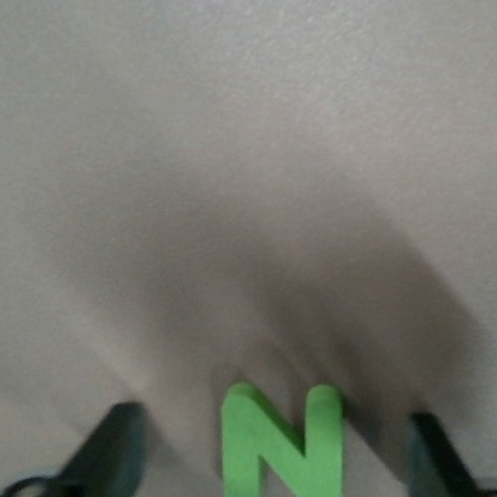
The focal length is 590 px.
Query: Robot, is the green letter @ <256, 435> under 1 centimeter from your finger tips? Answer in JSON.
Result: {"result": false}
